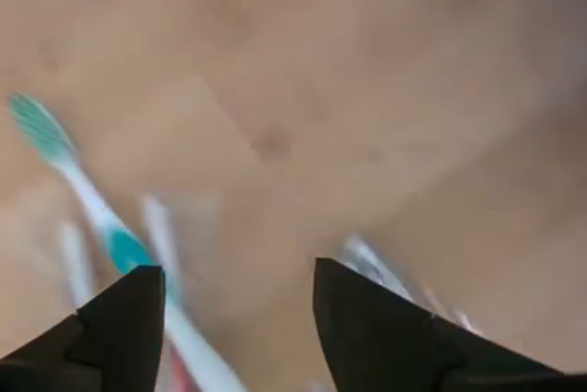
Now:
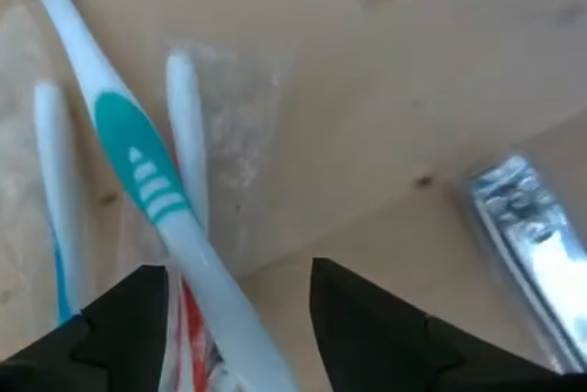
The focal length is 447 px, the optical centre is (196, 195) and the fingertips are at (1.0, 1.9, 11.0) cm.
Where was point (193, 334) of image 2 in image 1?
[182, 381]
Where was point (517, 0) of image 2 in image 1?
[343, 152]
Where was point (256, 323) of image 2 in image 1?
[219, 362]
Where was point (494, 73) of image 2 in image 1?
[339, 191]
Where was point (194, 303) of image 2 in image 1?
[181, 359]
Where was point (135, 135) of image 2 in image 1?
[129, 248]
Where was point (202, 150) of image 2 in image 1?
[175, 253]
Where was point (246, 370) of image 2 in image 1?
out of view
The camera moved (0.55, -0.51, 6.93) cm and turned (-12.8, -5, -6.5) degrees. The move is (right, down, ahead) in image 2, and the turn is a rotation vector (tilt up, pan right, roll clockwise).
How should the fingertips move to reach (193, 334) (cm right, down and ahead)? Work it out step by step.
Same point in image 1: (182, 381)
Lens distortion: small
Corrected for the turn = (182, 381) rotated by (12.8, 5, 6.5) degrees = (207, 272)
Disparity in y = 272 - 334 = -62 px
Pixels from centre = 272 - 195 = 77 px
Depth = (focal length * move down - pixels from centre * move ahead) / disparity = (447 * (-0.51) - 77 * 6.93) / (-62) = (-227.97 - 533.61) / (-62) = -761.58 / (-62) = 12.3 cm
Right of the camera = (x - centre x) * depth / focal length = (193 - 196) * 12.3 / 447 = -0.1 cm
Down from the camera = (y - centre y) * depth / focal length = (334 - 195) * 12.3 / 447 = 3.8 cm
From the fingertips = (right, down, depth) - fingertips = (-0.1, 3.8, 12.3) - (1.0, 1.9, 11.0) = (-1.1, 1.9, 1.3) cm
Between the fingers? no
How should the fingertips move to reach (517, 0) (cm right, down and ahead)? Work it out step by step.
Same point in image 1: (343, 152)
Lens distortion: small
Corrected for the turn = (343, 152) rotated by (12.8, 5, 6.5) degrees = (406, 65)
Disparity in x = 406 - 517 = -111 px
Pixels from centre = 406 - 196 = 210 px
Depth = (focal length * move right - pixels from centre * move ahead) / disparity = (447 * 0.55 - 210 * 6.93) / (-111) = (245.85 - 1455.3) / (-111) = -1209.45 / (-111) = 10.9 cm
Right of the camera: about 8.0 cm
Down from the camera: about -4.8 cm
From the fingertips = (right, down, depth) - fingertips = (8.0, -4.8, 10.9) - (1.0, 1.9, 11.0) = (7.0, -6.7, -0.1) cm
Between the fingers? no
